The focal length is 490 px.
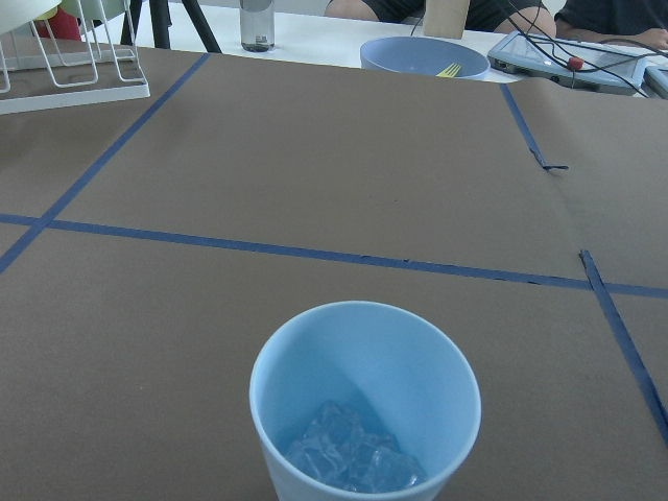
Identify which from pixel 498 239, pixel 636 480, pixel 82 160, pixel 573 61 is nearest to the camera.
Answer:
pixel 636 480

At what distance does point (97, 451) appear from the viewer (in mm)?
229

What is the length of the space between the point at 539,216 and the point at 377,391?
266mm

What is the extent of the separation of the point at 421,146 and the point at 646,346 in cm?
27.5

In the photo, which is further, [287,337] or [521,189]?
[521,189]

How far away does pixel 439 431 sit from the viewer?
18.9 cm

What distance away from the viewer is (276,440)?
19.1 centimetres

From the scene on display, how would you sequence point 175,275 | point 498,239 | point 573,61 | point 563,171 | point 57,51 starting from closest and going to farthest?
point 175,275, point 498,239, point 563,171, point 57,51, point 573,61

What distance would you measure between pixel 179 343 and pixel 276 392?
117 millimetres

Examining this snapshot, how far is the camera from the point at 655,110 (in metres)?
0.615

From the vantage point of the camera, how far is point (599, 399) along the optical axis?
27.0 cm

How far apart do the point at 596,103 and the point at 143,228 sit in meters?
0.567

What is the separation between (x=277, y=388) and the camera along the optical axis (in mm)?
186

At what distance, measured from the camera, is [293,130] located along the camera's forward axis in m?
0.501

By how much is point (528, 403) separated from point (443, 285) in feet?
0.317

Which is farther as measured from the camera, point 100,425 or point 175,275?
point 175,275

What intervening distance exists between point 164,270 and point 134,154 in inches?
6.61

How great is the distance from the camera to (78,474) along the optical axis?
220 mm

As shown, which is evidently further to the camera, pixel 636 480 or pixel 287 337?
pixel 636 480

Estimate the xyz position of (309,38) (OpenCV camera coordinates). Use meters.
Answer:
(-0.056, -0.477, 1.077)

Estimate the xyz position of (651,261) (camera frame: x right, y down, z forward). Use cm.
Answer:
(24.3, 0.6, 37.1)

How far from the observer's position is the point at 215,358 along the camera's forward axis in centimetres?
27.5

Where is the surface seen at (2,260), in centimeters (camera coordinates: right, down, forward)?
(-22.3, 0.5, 32.5)
